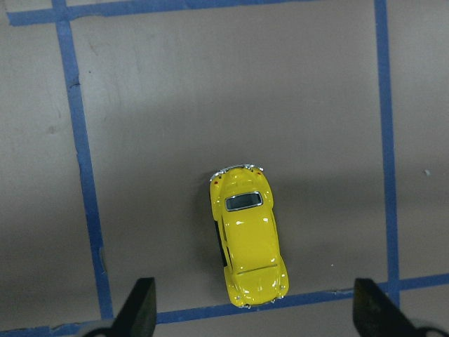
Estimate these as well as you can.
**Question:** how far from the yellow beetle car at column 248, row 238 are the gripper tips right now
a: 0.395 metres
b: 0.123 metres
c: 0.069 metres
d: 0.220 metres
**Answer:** c: 0.069 metres

